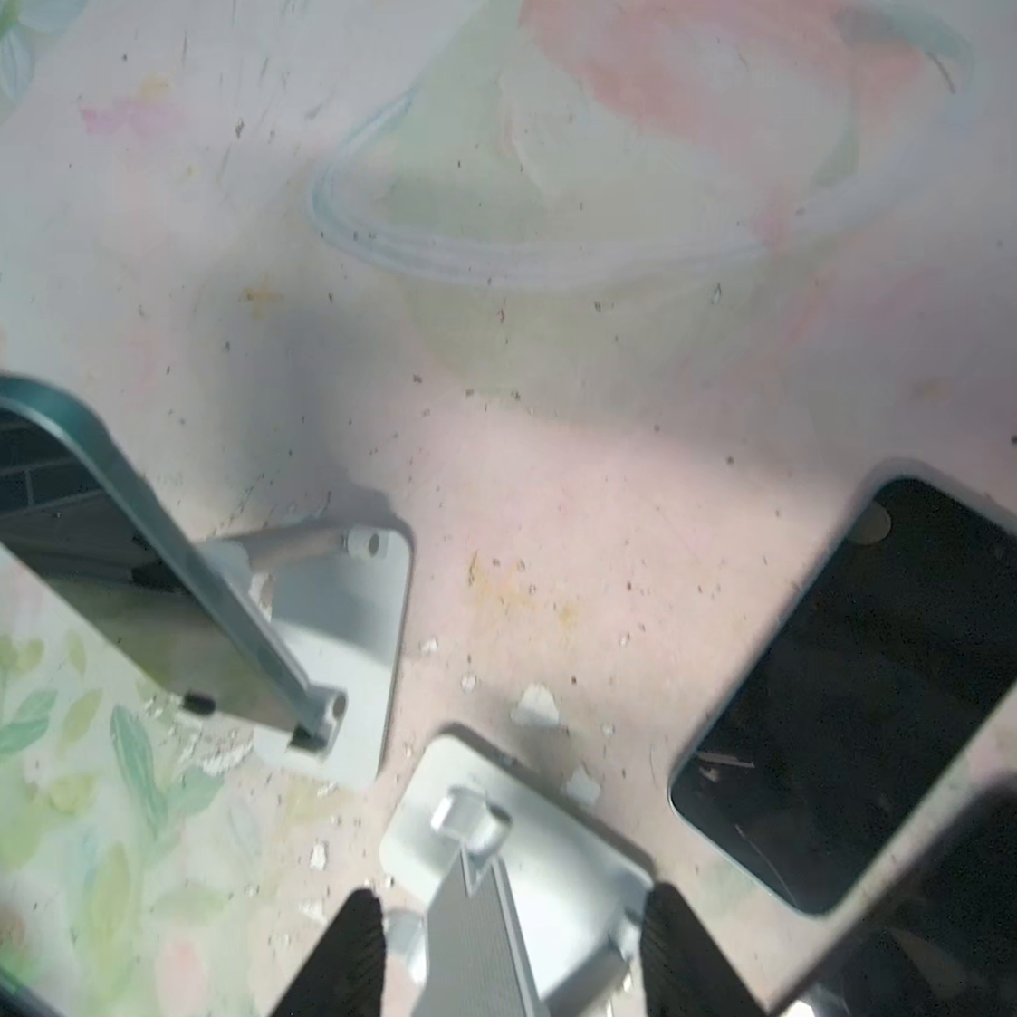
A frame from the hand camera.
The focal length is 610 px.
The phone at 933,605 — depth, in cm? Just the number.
21.6

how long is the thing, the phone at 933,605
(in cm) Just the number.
14.5

